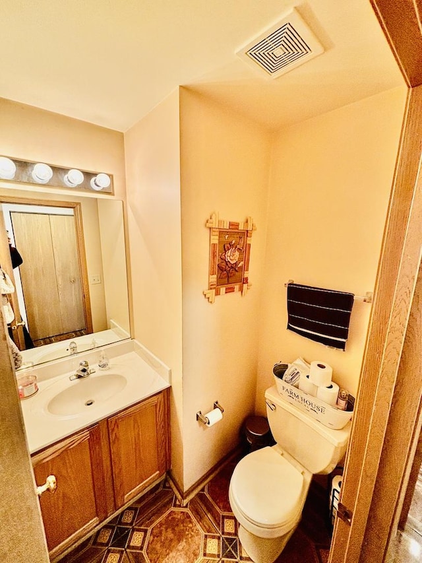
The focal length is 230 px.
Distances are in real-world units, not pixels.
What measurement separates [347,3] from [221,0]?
14.9 inches

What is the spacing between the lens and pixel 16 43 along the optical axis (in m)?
0.85

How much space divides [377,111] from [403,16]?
97 centimetres

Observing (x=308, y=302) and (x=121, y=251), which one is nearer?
(x=308, y=302)

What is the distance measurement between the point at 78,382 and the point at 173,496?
1.04 meters

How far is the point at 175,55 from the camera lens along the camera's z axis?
91 cm

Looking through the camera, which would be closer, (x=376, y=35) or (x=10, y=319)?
(x=376, y=35)

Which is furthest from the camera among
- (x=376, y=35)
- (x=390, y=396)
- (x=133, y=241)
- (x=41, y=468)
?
(x=133, y=241)

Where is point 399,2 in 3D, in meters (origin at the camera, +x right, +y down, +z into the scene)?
(0.31, -0.46, 0.37)

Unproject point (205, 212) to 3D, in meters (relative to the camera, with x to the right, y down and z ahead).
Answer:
(-0.03, -0.39, 1.29)

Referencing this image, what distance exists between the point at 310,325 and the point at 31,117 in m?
2.06

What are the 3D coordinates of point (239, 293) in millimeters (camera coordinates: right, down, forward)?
(199, 84, 1606)

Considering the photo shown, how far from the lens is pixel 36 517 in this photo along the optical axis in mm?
577

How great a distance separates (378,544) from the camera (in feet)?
1.80

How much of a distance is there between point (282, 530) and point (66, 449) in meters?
1.17

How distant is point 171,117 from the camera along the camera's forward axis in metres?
1.15

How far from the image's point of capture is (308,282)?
1.51 m

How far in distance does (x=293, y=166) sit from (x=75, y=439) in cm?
204

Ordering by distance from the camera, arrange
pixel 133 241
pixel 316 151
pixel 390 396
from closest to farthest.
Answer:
pixel 390 396, pixel 316 151, pixel 133 241

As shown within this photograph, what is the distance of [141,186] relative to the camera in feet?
4.99

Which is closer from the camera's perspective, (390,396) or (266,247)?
(390,396)

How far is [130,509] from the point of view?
4.96ft

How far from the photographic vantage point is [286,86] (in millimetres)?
1072
